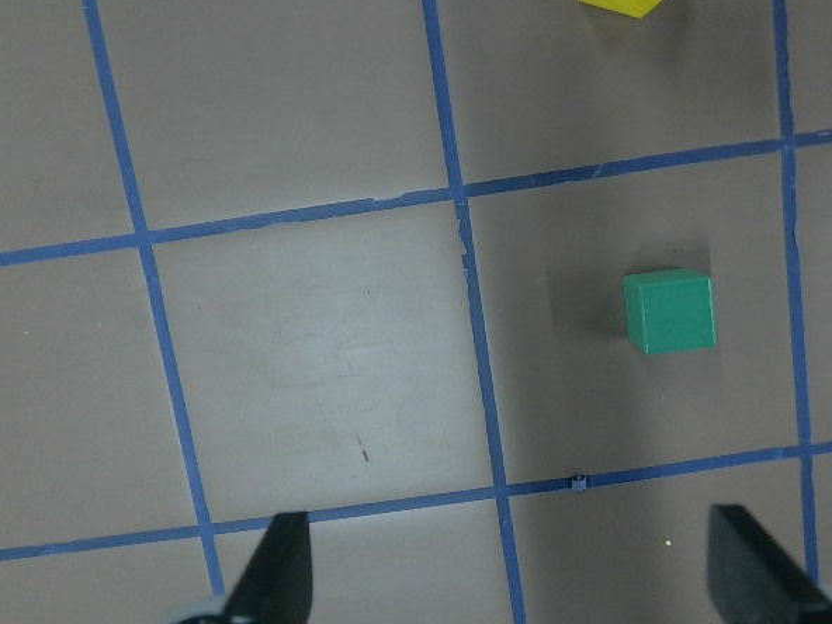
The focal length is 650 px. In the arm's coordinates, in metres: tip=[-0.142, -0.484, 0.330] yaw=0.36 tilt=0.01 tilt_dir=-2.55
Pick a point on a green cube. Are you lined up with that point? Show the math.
Green cube: at (669, 307)
Spot straight below the gripper: (476, 314)
Offset right in the image ~ 0.129 m
Offset up in the image ~ 0.010 m
Image right, in the arm's axes = (cos(yaw), sin(yaw)) = (cos(0.36), sin(0.36)) = (0.936, 0.352)
Image up, in the arm's axes = (-sin(yaw), cos(yaw)) = (-0.352, 0.936)
Move = offset right * image right + offset up * image up = 0.129 * (0.936, 0.352) + 0.010 * (-0.352, 0.936) = (0.117, 0.055) m
Goal = tip + move = (-0.142, -0.484) + (0.117, 0.055) = (-0.025, -0.429) m
Length of the move = sqrt(0.117**2 + 0.055**2) = 0.129 m
Lined up (within 0.02 m)? 0.129 >= 0.02, so no
